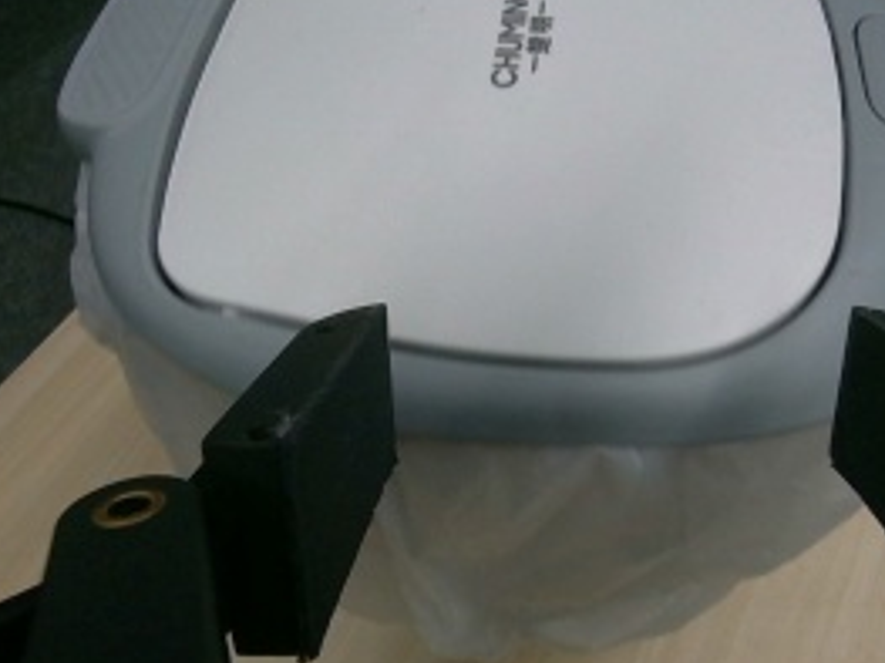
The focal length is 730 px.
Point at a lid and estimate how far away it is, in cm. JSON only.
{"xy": [513, 146], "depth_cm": 16.4}
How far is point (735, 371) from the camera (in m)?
0.139
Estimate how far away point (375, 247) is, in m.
0.151
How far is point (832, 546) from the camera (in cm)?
36.1
